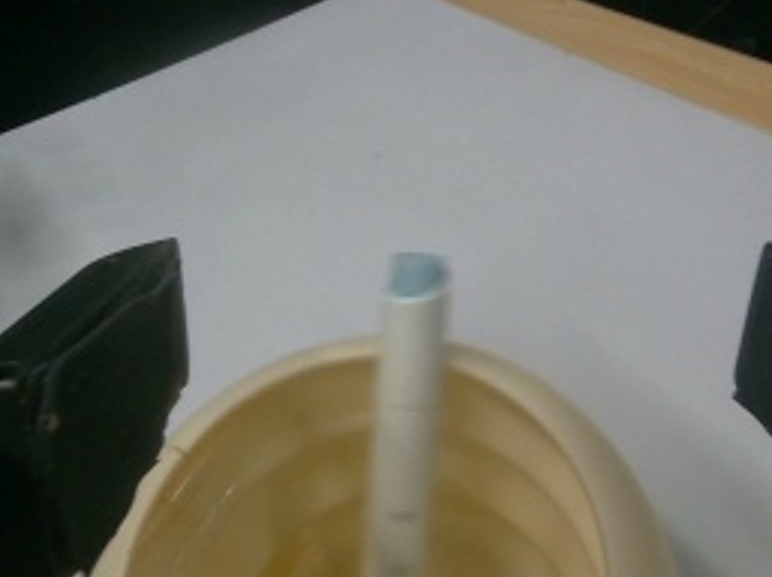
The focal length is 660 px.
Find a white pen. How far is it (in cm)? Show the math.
Pixel: (413, 353)
Opposite edges: (378, 425), (438, 430)
Size in pixels = √((438 - 378)² + (430 - 425)²) = 60 px
True size ≈ 1.1 cm
Depth = focal length · true size / size in pixels = 660 · 1.1 / 60 = 12.1 cm
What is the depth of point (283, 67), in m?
0.449
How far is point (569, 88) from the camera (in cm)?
38.2
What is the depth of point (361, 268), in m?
0.294
